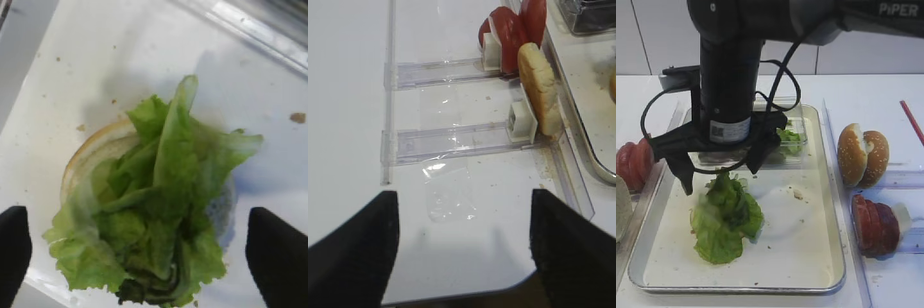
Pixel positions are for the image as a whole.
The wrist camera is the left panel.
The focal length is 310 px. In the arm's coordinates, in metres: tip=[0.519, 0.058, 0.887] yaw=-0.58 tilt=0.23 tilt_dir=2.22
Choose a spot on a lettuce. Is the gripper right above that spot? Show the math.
Lettuce: at (162, 212)
Spot straight below the gripper: (145, 212)
Gap right in the picture ≈ 0.007 m
Gap up in the picture ≈ 0.001 m
Picture right, in the arm's axes = (cos(yaw), sin(yaw)) = (cos(-0.58), sin(-0.58)) = (0.836, -0.548)
Picture up, in the arm's axes = (-sin(yaw), cos(yaw)) = (0.548, 0.836)
Move = gap right · picture right + gap up · picture up = 0.007 · (0.836, -0.548) + 0.001 · (0.548, 0.836) = (0.006, -0.003) m
New position = tip + move = (0.519, 0.058) + (0.006, -0.003) = (0.525, 0.055) m
Length of the move = √(0.006² + (-0.003)²) = 0.007 m
Lined up (within 0.02 m)? 0.007 < 0.02, so yes
